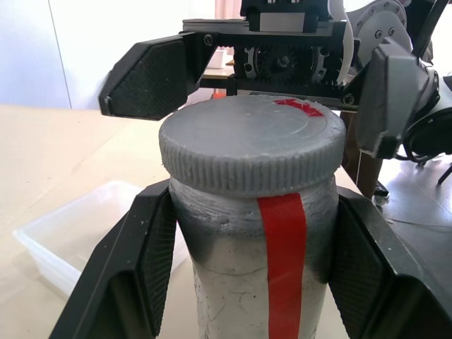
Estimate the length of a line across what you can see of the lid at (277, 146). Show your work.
Actual size ≈ 4.6 cm
Edge pixels: (159, 146), (343, 146)
Apparent size = 343 - 159 = 184 px
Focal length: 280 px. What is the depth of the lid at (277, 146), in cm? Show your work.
Depth = focal length * actual size / apparent size = 280 * 4.6 / 184 = 7.0 cm
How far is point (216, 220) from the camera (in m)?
0.067
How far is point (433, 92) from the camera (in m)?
0.256
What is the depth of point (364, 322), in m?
0.064
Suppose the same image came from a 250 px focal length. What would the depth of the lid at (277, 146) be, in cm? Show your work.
Depth = focal length * actual size / apparent size = 250 * 4.6 / 184 = 6.2 cm
